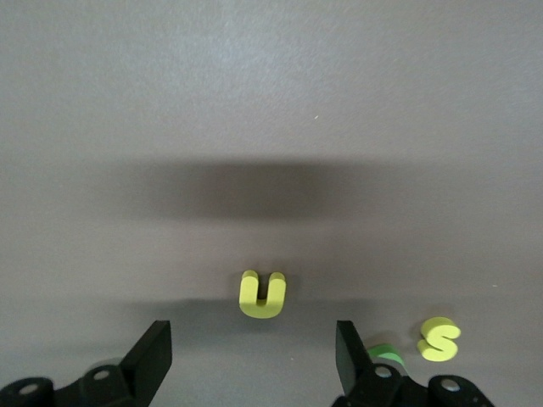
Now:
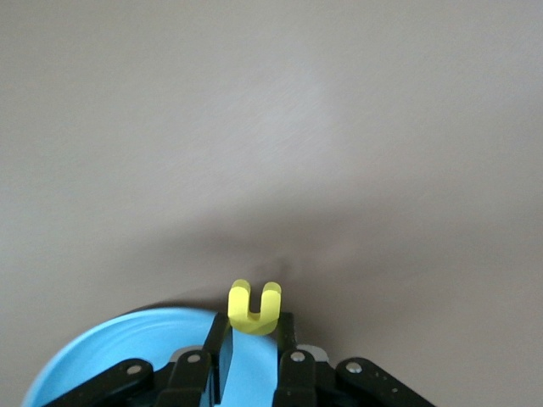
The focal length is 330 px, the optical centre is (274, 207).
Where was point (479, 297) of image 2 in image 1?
[8, 214]
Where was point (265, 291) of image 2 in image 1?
moved
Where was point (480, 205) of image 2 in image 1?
[26, 78]
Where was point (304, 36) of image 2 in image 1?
out of view
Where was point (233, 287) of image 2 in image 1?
moved
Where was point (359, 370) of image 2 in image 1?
on the gripper
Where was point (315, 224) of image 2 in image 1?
out of view
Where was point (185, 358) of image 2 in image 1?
on the gripper
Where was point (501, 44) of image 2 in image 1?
out of view
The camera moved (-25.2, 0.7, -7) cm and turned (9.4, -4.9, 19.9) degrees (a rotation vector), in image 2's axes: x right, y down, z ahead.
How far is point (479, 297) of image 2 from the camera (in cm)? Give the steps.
Same point in image 1: (8, 214)
Lens distortion: small
With the camera's turn undone = (8, 214) rotated by (-9.4, 4.9, -19.9) degrees = (69, 350)
Shift in x = 69 - 479 = -410 px
Pixels from centre = 69 - 274 = -205 px
Depth = (focal length * move right - pixels from centre * move ahead) / shift = (330 * (-25.2) - (-205) * (-7)) / (-410) = (-8316 - 1435) / (-410) = -9751 / (-410) = 23.8 cm
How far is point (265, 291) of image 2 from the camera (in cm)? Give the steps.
Same point in image 1: it moved, so can't triangulate
Depth ≈ 15.6 cm
